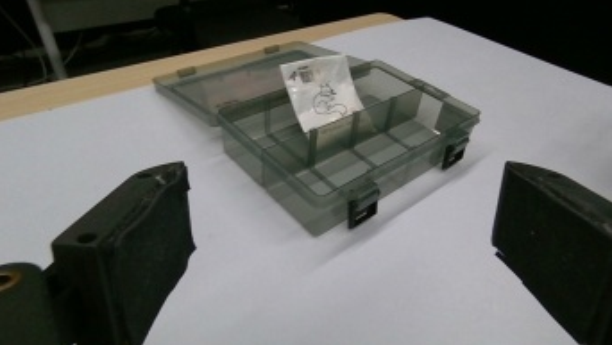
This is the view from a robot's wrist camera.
please estimate depth for the bag at [323, 93]
Give it in cm. Tell me briefly.
Answer: 37.0 centimetres.
please estimate depth for the spot at [535, 145]
Give it in cm. Tell me briefly.
Answer: 38.8 centimetres.
please estimate depth for the spot at [448, 267]
Give it in cm. Tell me briefly.
Answer: 26.1 centimetres.
please estimate depth for the spot at [317, 93]
Give it in cm. Tell me briefly.
Answer: 36.7 centimetres.
please estimate depth for the spot at [577, 118]
Give it in cm. Tell me briefly.
Answer: 43.8 centimetres.
please estimate depth for the spot at [256, 269]
Give it in cm. Tell me briefly.
Answer: 25.0 centimetres.
Distance, the spot at [408, 244] to the bag at [323, 93]? Give it in cm. Tell me briefly.
Answer: Close to 16.8 centimetres.
